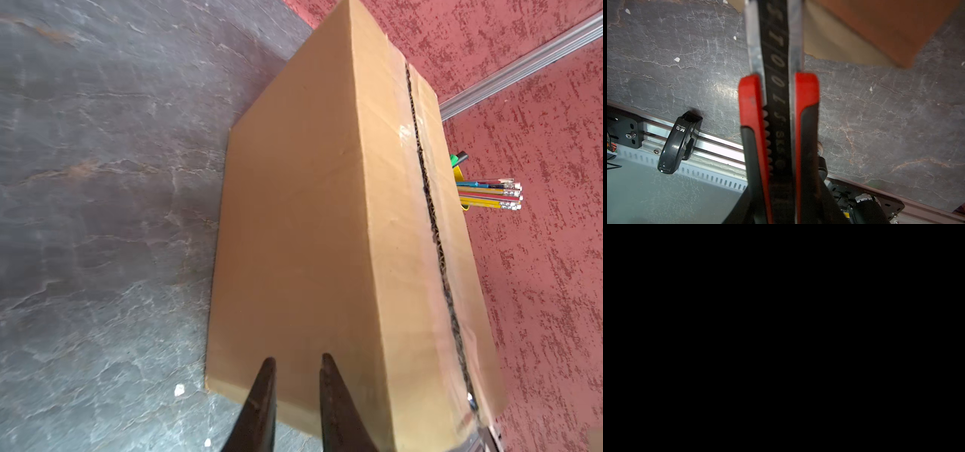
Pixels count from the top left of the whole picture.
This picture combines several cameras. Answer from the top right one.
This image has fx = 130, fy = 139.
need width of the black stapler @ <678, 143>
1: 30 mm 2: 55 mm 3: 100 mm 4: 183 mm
2
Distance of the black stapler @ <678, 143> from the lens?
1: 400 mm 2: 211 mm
2
